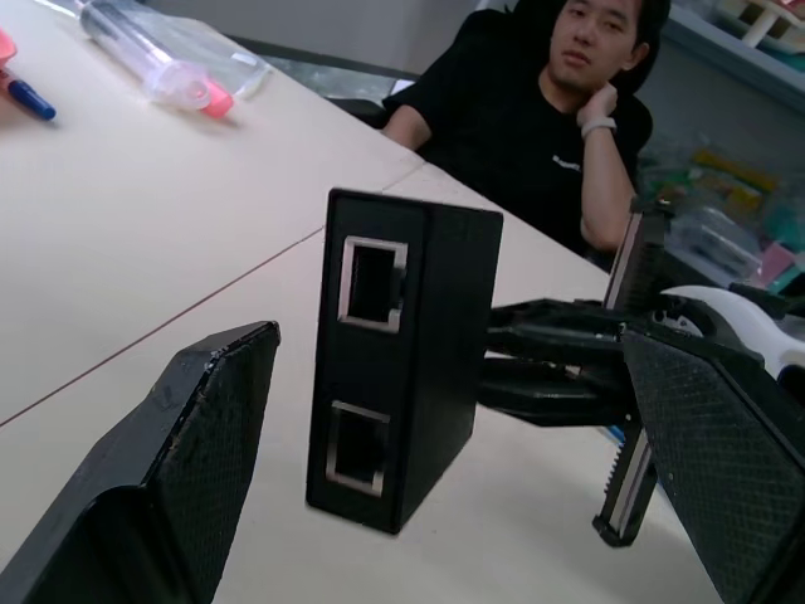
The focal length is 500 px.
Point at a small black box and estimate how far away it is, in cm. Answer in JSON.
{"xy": [409, 264], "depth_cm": 8.7}
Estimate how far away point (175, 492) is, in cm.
6.2
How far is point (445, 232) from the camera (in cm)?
9.2
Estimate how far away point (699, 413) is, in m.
0.076
